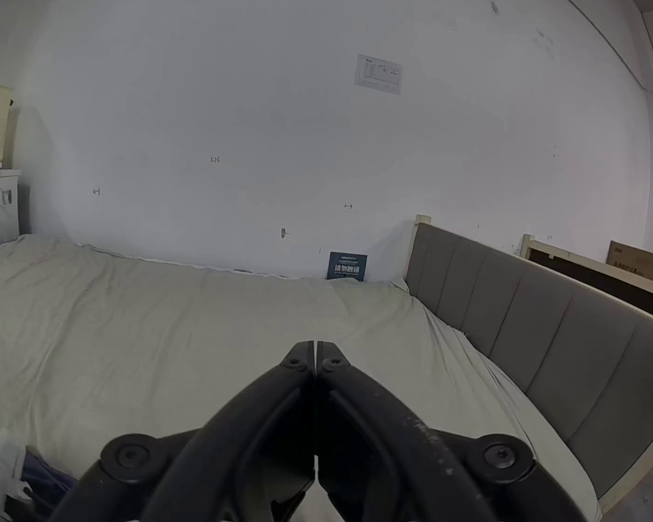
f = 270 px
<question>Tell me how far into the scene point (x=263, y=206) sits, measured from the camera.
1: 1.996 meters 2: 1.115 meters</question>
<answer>2: 1.115 meters</answer>
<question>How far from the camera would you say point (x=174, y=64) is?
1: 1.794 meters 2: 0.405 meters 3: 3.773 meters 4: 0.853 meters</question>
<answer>4: 0.853 meters</answer>
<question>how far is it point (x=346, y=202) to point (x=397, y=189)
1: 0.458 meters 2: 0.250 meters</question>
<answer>2: 0.250 meters</answer>
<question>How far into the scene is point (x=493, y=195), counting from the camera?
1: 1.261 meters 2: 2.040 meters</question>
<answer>1: 1.261 meters</answer>
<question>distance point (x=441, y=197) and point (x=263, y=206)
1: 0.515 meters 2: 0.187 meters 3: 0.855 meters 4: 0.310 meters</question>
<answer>3: 0.855 meters</answer>
